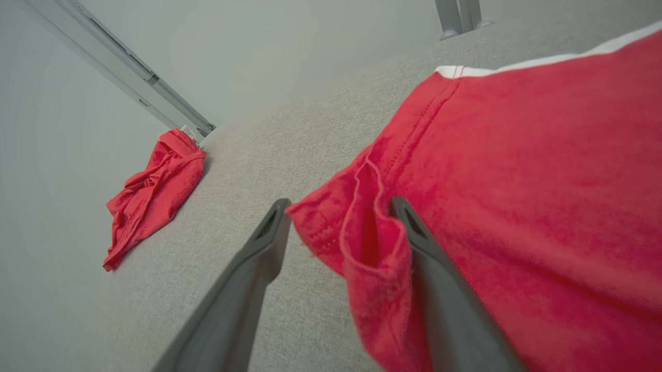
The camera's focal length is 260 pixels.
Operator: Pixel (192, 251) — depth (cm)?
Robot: 28.5 cm
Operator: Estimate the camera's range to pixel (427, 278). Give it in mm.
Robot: 72 mm
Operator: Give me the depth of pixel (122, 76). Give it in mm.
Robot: 902 mm
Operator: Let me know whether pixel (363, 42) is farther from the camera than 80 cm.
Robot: No
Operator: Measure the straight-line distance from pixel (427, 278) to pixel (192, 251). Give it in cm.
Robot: 28.5 cm
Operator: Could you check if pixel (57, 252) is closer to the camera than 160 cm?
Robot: Yes
